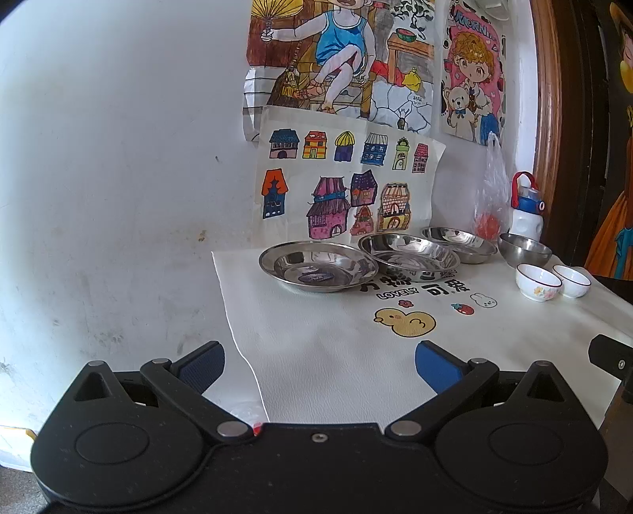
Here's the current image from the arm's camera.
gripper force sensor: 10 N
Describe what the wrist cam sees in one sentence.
A black two-fingered gripper faces a table with a white printed cover, holding metal dishes, small white bowls and a bottle, with colorful drawings on the wall behind.
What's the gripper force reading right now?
10 N
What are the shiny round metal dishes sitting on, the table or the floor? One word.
Table
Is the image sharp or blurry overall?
Mostly sharp
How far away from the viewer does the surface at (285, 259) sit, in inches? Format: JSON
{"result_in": 16.2}
